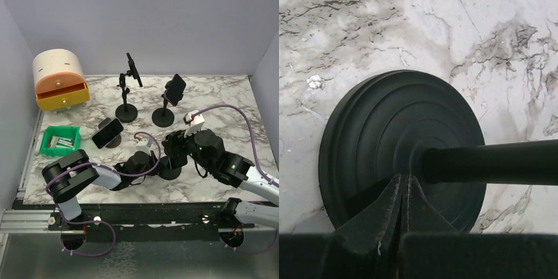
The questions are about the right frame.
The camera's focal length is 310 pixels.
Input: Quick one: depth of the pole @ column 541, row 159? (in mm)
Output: 110 millimetres
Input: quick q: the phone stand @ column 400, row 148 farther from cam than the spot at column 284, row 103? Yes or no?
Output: Yes
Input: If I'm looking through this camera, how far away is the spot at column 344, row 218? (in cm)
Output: 14 centimetres
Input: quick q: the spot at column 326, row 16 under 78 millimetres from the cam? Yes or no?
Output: No
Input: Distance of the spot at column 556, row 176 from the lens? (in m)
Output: 0.11 metres
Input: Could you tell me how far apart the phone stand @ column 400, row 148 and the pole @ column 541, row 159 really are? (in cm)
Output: 8 centimetres
